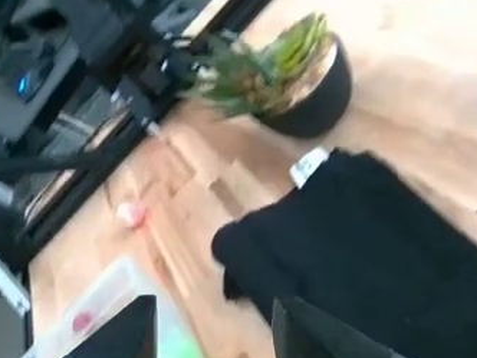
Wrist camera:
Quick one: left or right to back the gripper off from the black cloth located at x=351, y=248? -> left
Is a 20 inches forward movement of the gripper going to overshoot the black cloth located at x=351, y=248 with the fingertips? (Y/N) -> Y
